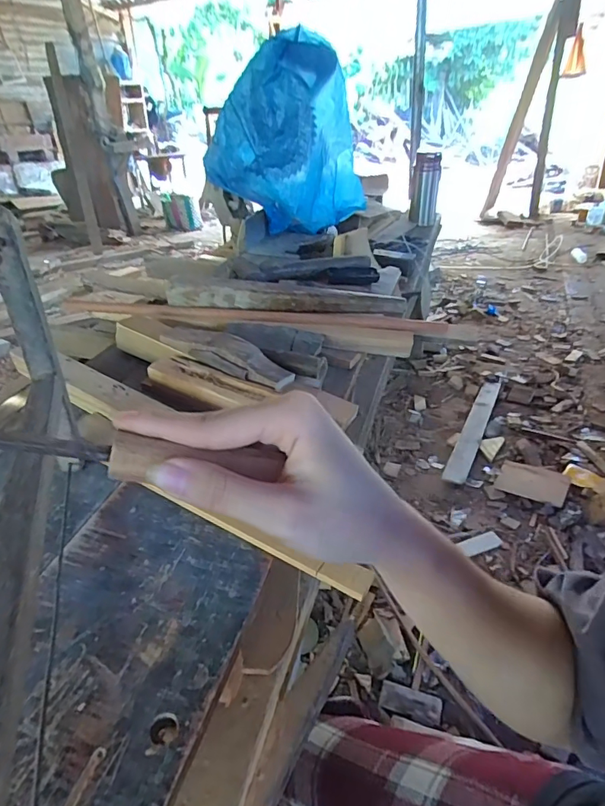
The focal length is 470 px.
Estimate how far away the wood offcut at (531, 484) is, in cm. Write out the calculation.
Endpoints: (498, 472), (567, 493)
Real size ≈ 22.2 cm
Size in the image = √((567 − 498)² + (493 − 472)²) = 72 px
Depth = focal length × real size ÷ size in the image = 470 × 22.2 ÷ 72 = 144.9 cm
